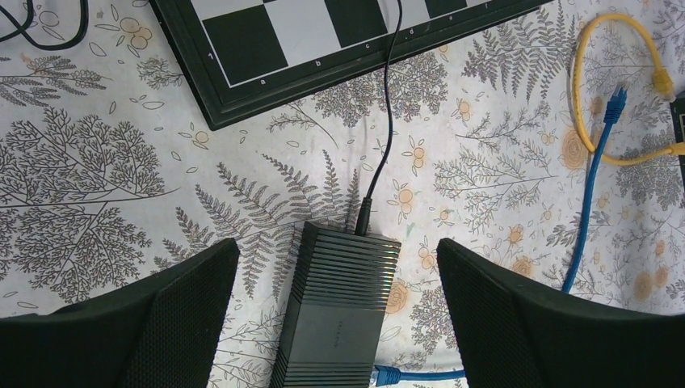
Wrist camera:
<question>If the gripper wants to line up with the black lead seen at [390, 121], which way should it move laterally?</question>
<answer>right</answer>
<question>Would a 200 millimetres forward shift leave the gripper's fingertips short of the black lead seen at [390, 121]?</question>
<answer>No.</answer>
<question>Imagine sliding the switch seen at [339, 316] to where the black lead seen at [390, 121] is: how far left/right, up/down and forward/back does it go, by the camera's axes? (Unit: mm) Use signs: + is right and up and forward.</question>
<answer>[+34, +131, -1]</answer>
